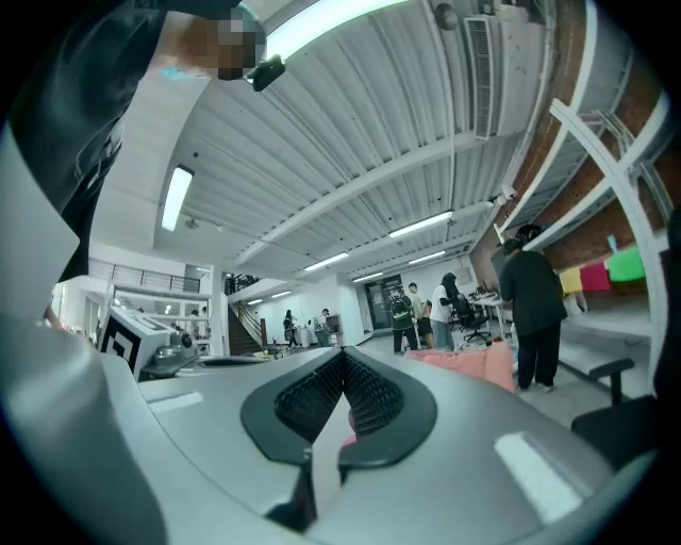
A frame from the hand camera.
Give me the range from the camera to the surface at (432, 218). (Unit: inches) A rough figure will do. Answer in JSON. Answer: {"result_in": 100}
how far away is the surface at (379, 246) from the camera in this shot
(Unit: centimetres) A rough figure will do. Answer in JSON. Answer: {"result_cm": 386}
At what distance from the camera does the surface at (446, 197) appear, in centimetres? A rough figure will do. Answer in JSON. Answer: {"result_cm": 254}
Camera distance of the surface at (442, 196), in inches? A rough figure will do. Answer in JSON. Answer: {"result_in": 99}
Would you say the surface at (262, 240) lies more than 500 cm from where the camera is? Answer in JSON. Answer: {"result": false}
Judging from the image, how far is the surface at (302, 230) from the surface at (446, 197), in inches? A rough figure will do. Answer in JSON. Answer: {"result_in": 111}
